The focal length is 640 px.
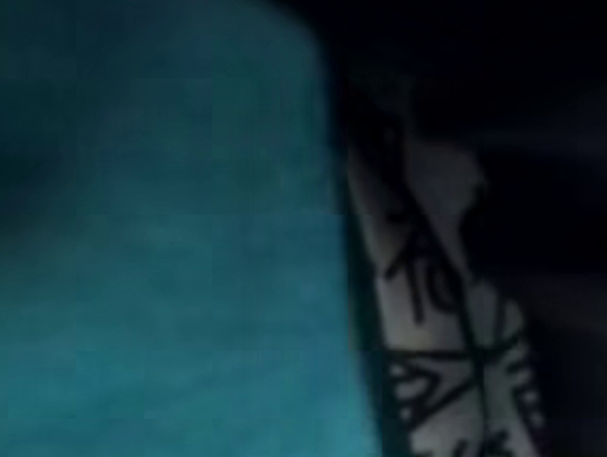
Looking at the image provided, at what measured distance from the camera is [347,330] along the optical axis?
0.233 ft

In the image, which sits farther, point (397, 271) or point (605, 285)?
point (397, 271)

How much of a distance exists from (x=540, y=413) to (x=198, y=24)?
0.053m

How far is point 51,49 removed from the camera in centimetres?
6.7

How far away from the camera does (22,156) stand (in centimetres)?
6.3

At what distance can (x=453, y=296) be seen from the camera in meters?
0.070

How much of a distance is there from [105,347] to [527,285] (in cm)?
3.9

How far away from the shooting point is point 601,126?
4.9 centimetres

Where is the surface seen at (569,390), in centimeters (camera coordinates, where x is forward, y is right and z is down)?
(5.5, 2.4, 1.5)

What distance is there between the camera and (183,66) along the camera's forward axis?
0.070m

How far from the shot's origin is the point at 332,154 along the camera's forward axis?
7.5cm

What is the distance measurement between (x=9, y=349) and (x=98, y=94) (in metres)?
0.025

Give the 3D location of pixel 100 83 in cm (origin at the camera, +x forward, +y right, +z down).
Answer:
(6.7, -1.9, -1.3)

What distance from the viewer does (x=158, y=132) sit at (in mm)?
68

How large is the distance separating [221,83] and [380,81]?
0.017 m

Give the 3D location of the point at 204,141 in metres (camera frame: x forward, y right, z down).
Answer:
(0.069, -0.010, -0.009)

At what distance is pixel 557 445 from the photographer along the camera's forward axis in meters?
0.059

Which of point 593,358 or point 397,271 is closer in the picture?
point 593,358
